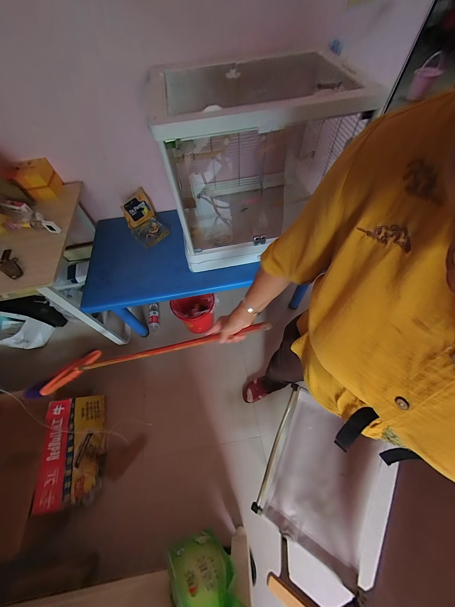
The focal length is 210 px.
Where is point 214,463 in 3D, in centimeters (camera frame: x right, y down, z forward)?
(-6.3, 80.2, 106.5)

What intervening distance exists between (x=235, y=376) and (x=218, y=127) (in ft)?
3.72

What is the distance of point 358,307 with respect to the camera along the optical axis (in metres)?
0.24

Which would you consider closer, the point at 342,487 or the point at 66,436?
the point at 342,487

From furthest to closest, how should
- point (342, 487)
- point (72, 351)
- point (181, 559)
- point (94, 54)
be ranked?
point (72, 351) → point (342, 487) → point (181, 559) → point (94, 54)

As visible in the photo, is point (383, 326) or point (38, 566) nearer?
point (383, 326)

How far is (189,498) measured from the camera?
98.5cm

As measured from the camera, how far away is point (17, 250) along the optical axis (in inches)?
30.96

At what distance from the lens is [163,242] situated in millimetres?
1122

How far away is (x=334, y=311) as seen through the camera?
0.27 metres

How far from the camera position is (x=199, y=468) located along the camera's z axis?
3.453 ft

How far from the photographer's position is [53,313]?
130.4cm

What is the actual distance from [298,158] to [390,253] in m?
0.99

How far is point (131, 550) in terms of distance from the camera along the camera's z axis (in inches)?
36.23

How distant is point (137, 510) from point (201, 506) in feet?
1.16

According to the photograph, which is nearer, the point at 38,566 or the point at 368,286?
the point at 368,286

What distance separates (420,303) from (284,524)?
0.94m

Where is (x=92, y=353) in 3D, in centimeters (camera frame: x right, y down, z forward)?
(-65.8, 24.1, 103.0)

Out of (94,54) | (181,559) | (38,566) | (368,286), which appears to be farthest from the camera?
(38,566)

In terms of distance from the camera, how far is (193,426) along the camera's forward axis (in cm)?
114.7

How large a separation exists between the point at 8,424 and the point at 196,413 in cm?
83.5

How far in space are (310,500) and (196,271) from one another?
97.2 centimetres

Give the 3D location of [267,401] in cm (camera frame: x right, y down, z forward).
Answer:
(21.6, 52.6, 114.3)
